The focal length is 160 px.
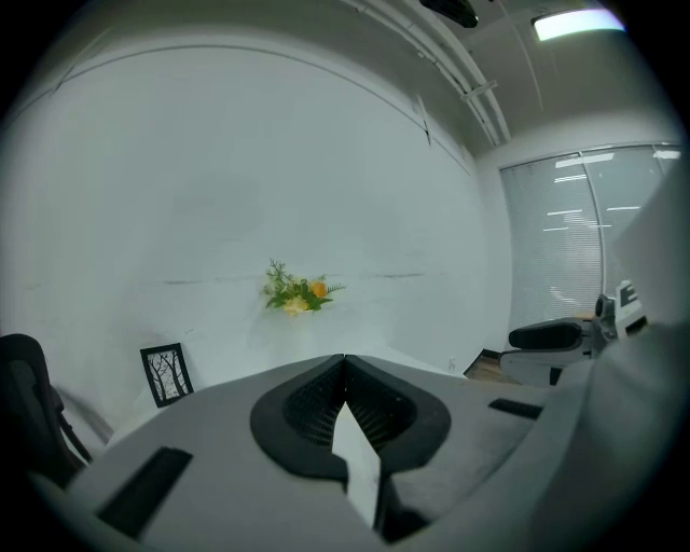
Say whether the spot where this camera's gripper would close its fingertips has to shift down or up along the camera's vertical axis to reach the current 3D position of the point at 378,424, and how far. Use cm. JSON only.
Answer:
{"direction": "down", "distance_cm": 2.7}

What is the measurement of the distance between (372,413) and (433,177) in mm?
1288

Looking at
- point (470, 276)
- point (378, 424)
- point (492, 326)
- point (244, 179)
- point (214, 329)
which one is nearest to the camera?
point (378, 424)

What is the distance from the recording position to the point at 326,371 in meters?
0.087

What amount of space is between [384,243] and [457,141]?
1.993 metres

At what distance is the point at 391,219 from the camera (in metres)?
0.702

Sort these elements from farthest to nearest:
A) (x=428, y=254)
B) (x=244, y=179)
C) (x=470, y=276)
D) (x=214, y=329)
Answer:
(x=470, y=276), (x=428, y=254), (x=244, y=179), (x=214, y=329)

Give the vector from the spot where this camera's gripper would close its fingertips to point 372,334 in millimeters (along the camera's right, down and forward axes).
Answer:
(106, 192, 531)

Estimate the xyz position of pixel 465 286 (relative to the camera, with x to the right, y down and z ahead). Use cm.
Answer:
(98.3, 9.2, 115.4)

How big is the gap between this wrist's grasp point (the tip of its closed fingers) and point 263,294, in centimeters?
40.8

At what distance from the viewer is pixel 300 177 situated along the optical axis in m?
0.490

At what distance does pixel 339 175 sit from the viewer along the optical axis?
22.27 inches

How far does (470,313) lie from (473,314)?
0.115m

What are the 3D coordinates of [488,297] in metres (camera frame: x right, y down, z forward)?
(1.807, 0.276, 1.645)

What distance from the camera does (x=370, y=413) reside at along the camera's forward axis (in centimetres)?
7.6

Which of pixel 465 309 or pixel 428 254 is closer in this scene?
pixel 428 254

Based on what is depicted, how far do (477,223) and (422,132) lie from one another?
1069 millimetres

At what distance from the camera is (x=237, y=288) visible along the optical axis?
0.404 metres

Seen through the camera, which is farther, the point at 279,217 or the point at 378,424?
the point at 279,217

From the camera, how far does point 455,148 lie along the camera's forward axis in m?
1.292

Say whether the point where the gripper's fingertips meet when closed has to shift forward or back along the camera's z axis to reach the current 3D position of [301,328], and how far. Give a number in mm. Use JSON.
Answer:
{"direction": "forward", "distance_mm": 384}

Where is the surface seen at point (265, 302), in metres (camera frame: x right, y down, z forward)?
(-0.228, 0.079, 0.442)

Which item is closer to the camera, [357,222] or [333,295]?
[333,295]

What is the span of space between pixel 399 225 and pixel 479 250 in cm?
129.7

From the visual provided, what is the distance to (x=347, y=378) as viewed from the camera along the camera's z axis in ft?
0.324

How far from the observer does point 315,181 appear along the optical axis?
51.7 cm

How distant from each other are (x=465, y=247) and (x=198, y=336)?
1.665 metres
